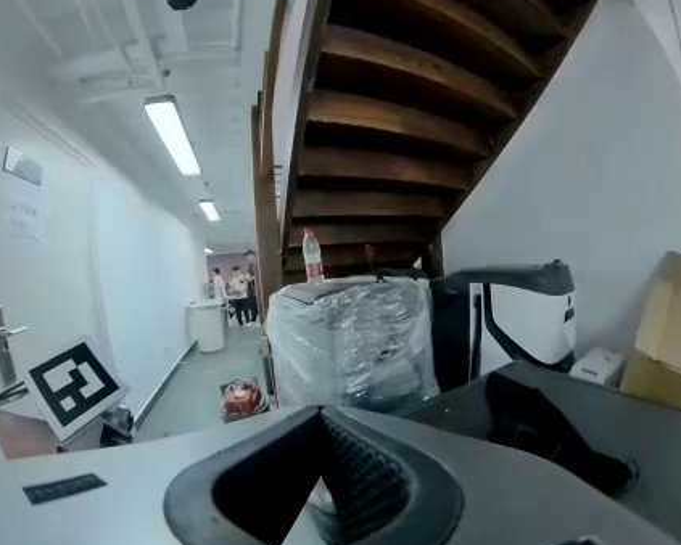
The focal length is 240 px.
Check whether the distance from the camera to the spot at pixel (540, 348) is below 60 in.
yes
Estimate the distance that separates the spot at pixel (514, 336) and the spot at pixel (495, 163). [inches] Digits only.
43.0
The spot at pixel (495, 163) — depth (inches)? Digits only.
52.9
